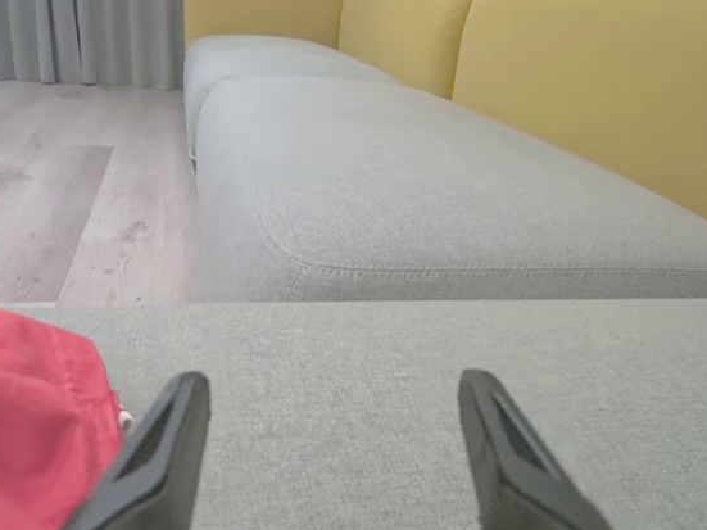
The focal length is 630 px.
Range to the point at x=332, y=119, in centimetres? Approx. 95.8 cm.
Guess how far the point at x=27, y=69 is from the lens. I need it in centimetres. Approx. 328.0 cm.
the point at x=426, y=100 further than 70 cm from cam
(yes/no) Yes.
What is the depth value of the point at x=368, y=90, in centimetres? Approx. 132.8 cm.
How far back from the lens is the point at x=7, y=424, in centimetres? Approx. 16.6 cm.
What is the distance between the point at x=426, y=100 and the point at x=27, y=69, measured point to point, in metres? Approx. 2.760 m.
